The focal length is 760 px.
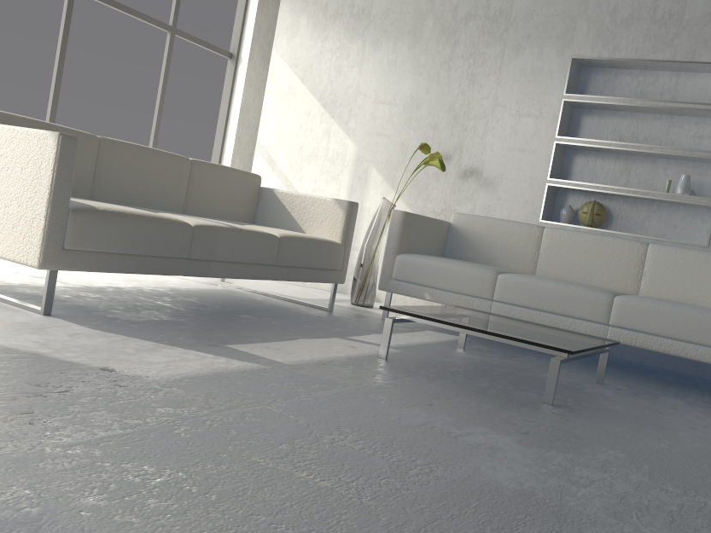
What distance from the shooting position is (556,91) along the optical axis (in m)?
4.46

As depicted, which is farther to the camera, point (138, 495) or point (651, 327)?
point (651, 327)

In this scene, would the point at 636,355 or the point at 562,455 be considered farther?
the point at 636,355

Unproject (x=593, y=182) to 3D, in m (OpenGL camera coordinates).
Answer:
(1.44, 0.50, -4.54)

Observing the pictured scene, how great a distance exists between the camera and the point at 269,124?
5521 mm

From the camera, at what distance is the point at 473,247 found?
4.43 meters

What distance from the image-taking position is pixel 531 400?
249 centimetres

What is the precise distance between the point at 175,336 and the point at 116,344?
12.3 inches

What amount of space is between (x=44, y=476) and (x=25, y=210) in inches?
59.1

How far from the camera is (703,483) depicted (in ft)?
5.97

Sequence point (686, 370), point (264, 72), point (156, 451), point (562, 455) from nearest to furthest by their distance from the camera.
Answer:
1. point (156, 451)
2. point (562, 455)
3. point (686, 370)
4. point (264, 72)

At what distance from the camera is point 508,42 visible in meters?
4.62

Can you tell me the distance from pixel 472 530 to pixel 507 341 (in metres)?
1.43

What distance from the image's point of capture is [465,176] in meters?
4.73

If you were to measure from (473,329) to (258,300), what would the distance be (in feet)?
5.18

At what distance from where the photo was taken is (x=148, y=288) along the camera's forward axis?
3614 mm

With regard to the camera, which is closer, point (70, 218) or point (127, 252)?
point (70, 218)

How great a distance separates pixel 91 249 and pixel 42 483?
153 cm

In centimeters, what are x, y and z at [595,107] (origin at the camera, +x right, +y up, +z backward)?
(143, 95, -448)

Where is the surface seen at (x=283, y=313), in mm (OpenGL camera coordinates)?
(-338, -222, -3582)

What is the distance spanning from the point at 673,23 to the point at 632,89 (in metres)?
0.44

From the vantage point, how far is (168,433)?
4.88 ft

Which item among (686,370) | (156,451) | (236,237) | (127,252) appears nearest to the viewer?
(156,451)
